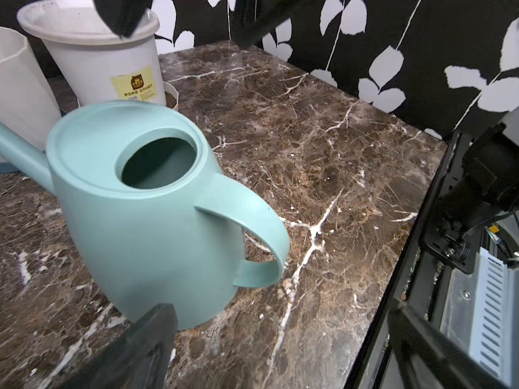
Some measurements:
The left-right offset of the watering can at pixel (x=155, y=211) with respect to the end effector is seven centimetres left.
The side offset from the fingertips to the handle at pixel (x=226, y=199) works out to four centimetres left.
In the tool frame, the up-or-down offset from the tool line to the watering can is two centimetres up.
